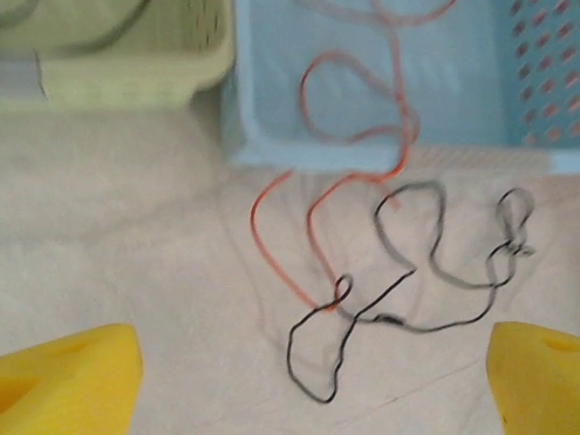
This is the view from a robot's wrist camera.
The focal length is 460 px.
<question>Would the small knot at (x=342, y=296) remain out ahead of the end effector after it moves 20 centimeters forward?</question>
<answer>no</answer>
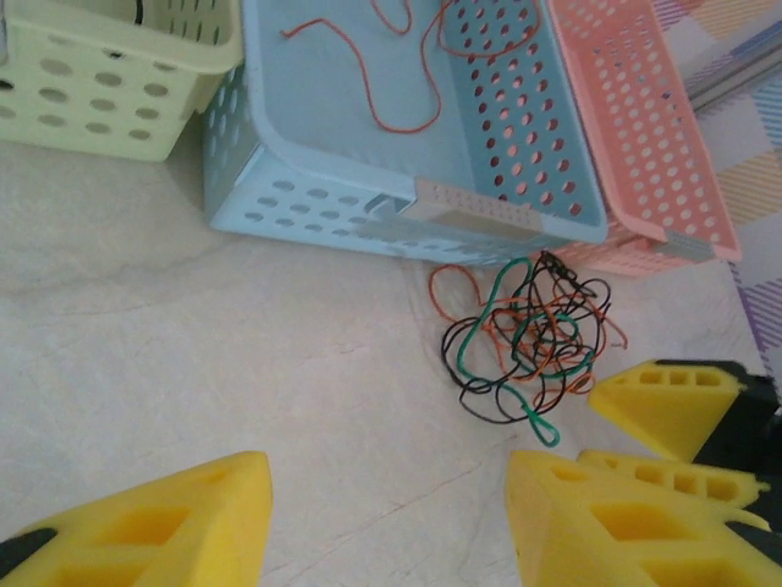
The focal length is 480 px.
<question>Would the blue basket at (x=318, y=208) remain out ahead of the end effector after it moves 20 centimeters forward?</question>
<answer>no</answer>
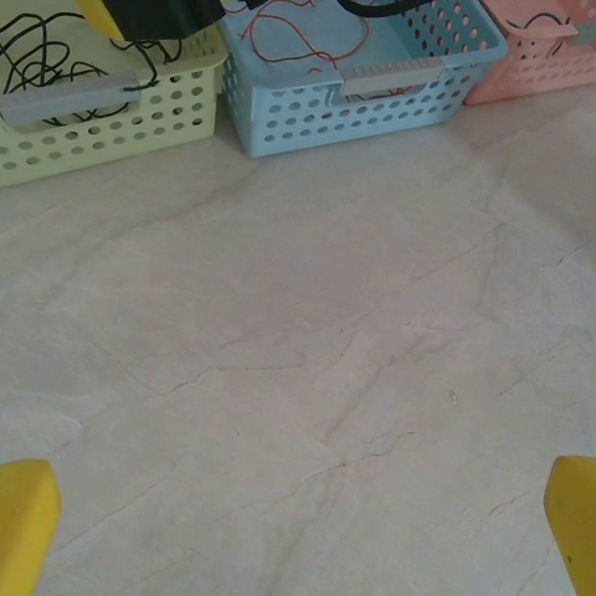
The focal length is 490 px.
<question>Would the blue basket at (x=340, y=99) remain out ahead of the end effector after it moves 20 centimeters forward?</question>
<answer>yes</answer>
